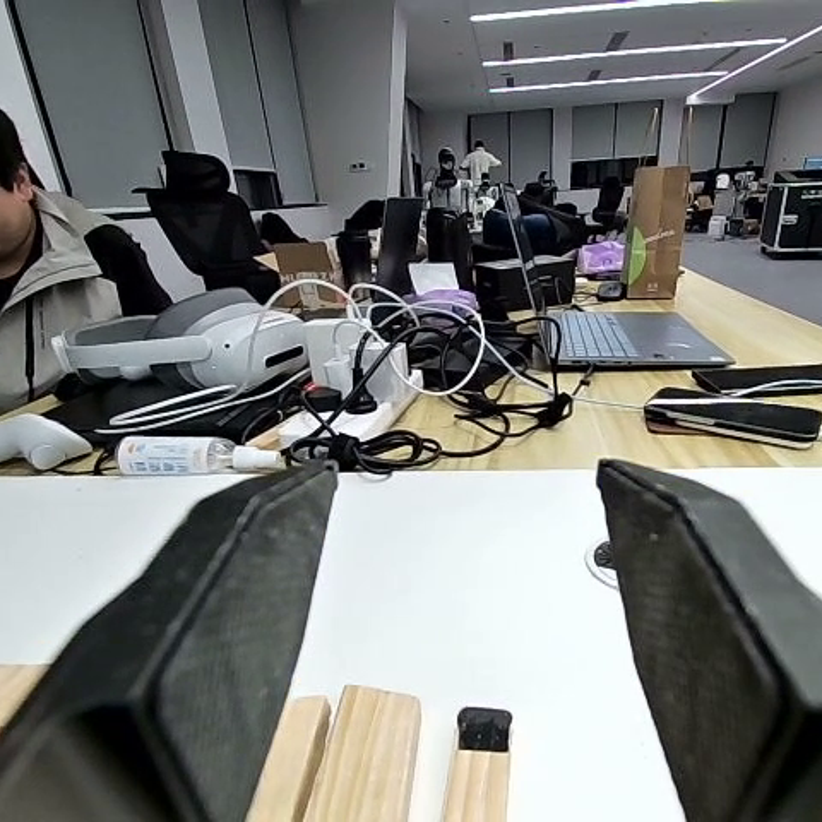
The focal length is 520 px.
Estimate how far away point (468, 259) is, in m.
1.104
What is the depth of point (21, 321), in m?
0.796
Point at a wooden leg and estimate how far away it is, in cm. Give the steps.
Location: (365, 778)
Endpoints: (326, 753), (412, 764)
Span in the image = sqrt((412 - 326)^2 + (764 - 753)^2) = 87 px
Real span: about 3.5 cm
Distance = focal length * real span / span in the image = 520 * 3.5 / 87 = 20.9 cm
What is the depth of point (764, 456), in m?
0.471
